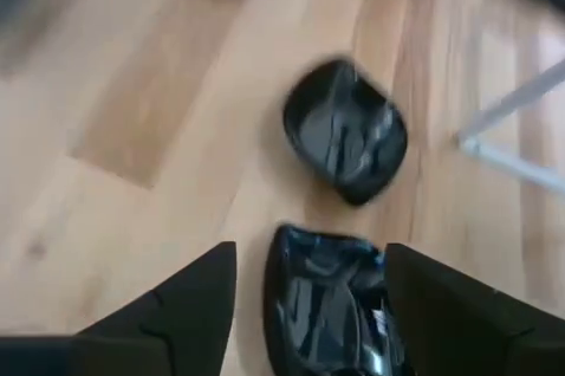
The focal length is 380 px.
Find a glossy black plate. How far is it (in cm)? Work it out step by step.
Location: (346, 131)
Endpoints: (298, 84), (393, 176)
Span in the image = √((393 - 298)² + (176 - 84)²) = 132 px
True span ≈ 8.2 cm
Distance from the camera = focal length × true span / span in the image = 380 × 8.2 / 132 = 23.6 cm
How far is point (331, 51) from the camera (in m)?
0.295
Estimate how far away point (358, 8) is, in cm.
32.6
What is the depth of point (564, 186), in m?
0.332
